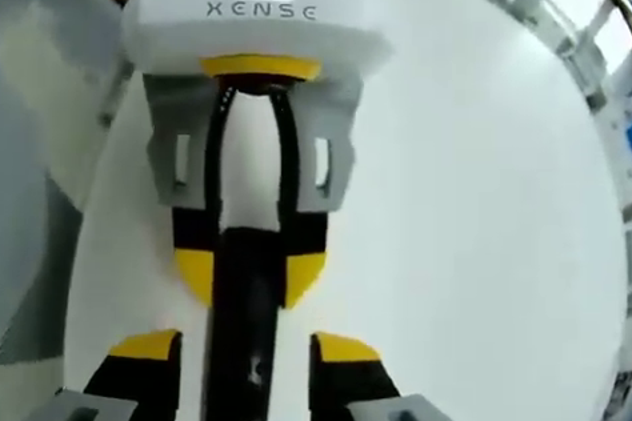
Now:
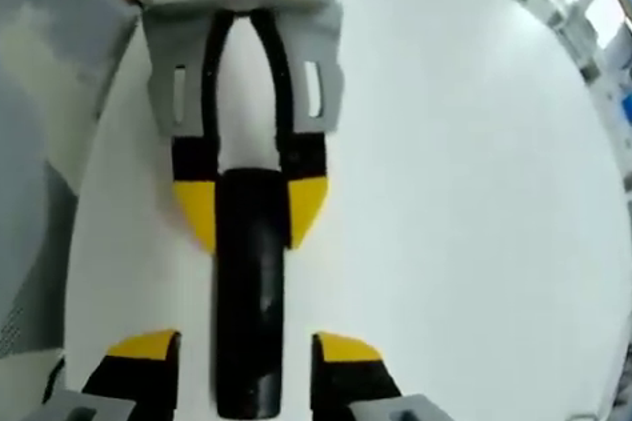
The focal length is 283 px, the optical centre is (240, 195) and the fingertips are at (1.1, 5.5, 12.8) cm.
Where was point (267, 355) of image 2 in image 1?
[253, 405]
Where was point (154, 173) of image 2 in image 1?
[154, 226]
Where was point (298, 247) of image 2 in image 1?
[292, 307]
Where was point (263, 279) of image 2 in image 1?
[255, 335]
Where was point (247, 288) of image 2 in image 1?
[240, 342]
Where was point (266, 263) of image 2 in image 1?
[259, 321]
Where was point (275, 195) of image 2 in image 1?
[273, 260]
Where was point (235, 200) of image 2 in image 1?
[233, 262]
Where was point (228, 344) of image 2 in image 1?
[219, 391]
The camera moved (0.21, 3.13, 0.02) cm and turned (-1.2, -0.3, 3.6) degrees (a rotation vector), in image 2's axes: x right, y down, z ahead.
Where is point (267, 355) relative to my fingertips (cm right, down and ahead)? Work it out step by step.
Same point in image 1: (253, 405)
Lens distortion: too large to triangulate
Depth by eye ≈ 13.4 cm
Right of the camera ≈ 1.4 cm
Down from the camera ≈ 8.6 cm
From the fingertips = (right, down, depth) - fingertips = (1.4, 8.6, 13.4) - (1.1, 5.5, 12.8) = (0.3, 3.1, 0.6) cm
Between the fingers? no
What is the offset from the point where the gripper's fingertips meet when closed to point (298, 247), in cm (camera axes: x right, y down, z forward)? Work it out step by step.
Same point in image 1: (292, 307)
Lens distortion: too large to triangulate
Depth by eye ≈ 16.0 cm
Right of the camera = (x - centre x) · depth / focal length = (298 - 240) · 16.0 / 283 = 3.3 cm
Down from the camera = (y - centre y) · depth / focal length = (247 - 195) · 16.0 / 283 = 2.9 cm
From the fingertips = (right, down, depth) - fingertips = (3.3, 2.9, 16.0) - (1.1, 5.5, 12.8) = (2.2, -2.6, 3.2) cm
Between the fingers? no
